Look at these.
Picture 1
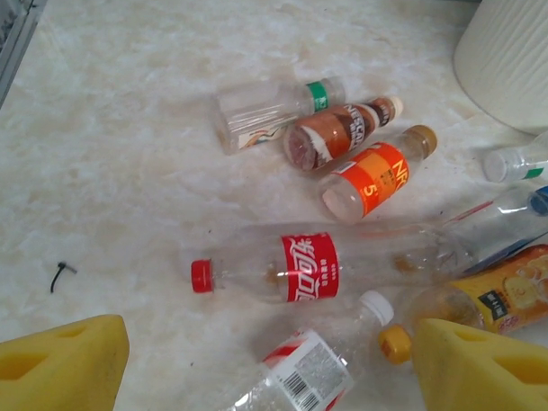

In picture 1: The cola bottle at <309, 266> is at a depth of 30.7 centimeters.
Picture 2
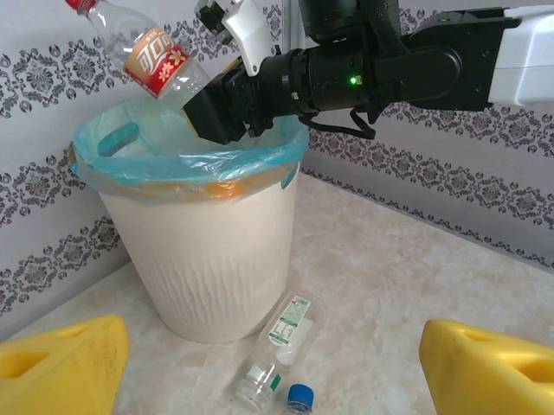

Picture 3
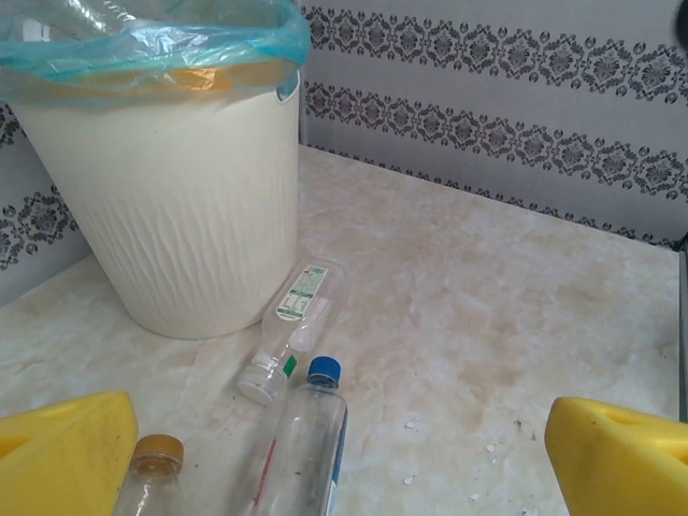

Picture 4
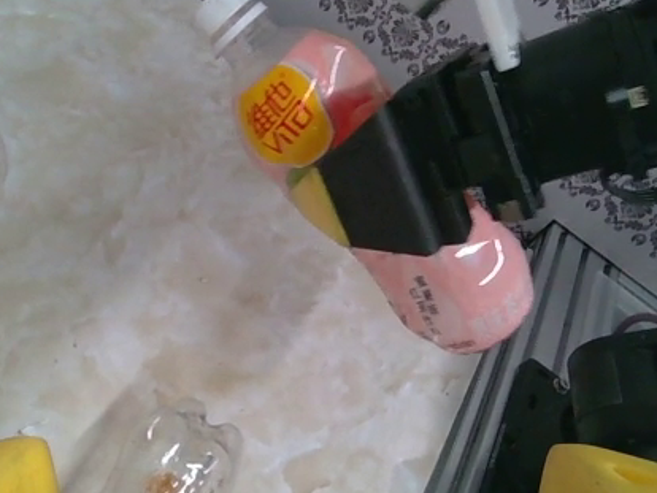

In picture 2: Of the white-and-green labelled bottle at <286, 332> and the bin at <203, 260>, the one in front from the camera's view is the bin.
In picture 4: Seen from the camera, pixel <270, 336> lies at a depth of 43.8 centimeters.
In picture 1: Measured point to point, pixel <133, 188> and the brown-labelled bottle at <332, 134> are 22.6 centimeters apart.
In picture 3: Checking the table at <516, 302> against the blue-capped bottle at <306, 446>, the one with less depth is the blue-capped bottle.
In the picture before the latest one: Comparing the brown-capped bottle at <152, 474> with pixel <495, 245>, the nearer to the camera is the brown-capped bottle at <152, 474>.
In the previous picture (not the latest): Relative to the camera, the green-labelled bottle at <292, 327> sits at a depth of 42.6 centimeters.
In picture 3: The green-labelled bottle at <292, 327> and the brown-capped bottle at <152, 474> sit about 17.2 centimeters from each other.
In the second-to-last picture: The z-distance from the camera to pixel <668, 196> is 62.8 centimeters.
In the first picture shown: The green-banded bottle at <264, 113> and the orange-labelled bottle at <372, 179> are 14.4 centimeters apart.
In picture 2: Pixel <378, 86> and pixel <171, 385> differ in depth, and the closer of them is pixel <378, 86>.
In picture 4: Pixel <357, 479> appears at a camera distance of 40.3 centimeters.
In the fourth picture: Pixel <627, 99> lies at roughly 22.0 centimeters from the camera.
